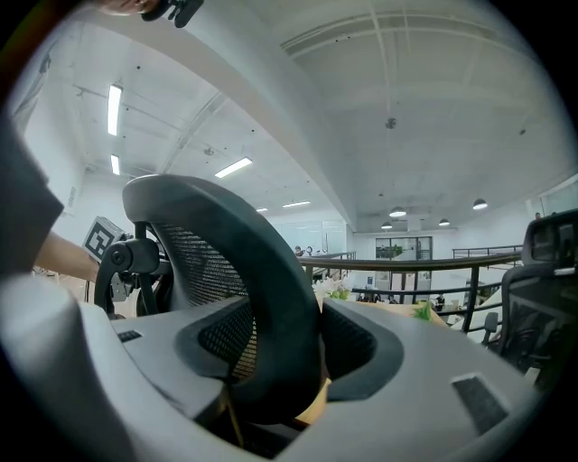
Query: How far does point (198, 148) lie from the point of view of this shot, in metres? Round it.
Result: 2.59 m
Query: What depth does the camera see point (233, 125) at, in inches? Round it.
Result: 83 in
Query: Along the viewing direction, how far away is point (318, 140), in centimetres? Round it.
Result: 132 cm
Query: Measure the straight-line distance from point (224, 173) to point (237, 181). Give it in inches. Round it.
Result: 64 in
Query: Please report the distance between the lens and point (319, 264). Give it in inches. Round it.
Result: 38 in
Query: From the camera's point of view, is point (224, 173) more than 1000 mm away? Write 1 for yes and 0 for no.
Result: 1
